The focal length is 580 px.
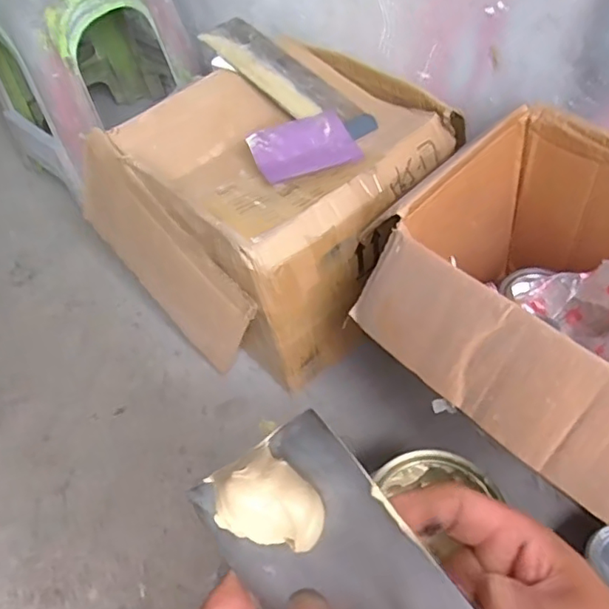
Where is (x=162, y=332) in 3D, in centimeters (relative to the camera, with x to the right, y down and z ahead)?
(-26.7, 5.2, 108.6)

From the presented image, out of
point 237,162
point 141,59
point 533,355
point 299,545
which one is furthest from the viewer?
point 141,59

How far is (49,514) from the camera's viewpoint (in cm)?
85.0

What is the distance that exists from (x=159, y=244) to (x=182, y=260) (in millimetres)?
59

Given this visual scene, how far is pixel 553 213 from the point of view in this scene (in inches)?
33.05

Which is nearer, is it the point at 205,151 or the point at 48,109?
the point at 205,151

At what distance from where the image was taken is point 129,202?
87.8 cm

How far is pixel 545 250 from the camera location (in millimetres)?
893

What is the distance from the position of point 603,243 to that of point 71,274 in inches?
38.62

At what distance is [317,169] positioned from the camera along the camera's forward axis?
0.816m

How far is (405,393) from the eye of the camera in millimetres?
906

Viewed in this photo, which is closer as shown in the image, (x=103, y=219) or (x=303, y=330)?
(x=303, y=330)

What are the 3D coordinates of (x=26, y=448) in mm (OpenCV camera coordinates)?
(-441, 228, 920)

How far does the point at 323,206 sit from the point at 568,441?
397mm

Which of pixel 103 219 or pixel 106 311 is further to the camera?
pixel 106 311

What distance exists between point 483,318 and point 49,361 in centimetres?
78.4

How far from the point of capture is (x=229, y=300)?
82.1 centimetres

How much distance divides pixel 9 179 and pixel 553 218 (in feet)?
4.178

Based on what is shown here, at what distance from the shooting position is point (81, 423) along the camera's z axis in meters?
0.944

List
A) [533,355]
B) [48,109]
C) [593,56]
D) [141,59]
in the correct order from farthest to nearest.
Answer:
[141,59] > [48,109] > [593,56] > [533,355]

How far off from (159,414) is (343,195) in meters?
0.477

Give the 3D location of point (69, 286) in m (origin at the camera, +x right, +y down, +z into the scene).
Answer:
(-0.475, -0.037, 1.172)

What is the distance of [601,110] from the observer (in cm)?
75.2
